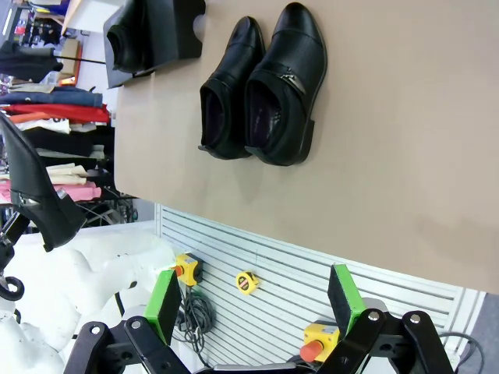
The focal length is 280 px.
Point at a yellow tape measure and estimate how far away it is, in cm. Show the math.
Position in the image: (246, 282)
Opposite edges: (240, 272), (252, 291)
Apparent span = √((252 − 240)² + (291 − 272)²) = 22 px
Actual span ≈ 5.8 cm
Distance from the camera = focal length × actual span ÷ apparent span = 280 × 5.8 ÷ 22 = 73.8 cm
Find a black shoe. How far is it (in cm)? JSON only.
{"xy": [283, 86], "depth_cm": 36.1}
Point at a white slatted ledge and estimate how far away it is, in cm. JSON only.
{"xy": [260, 325], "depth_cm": 71.7}
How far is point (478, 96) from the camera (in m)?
0.253
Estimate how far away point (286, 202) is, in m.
0.471
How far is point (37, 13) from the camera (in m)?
3.052
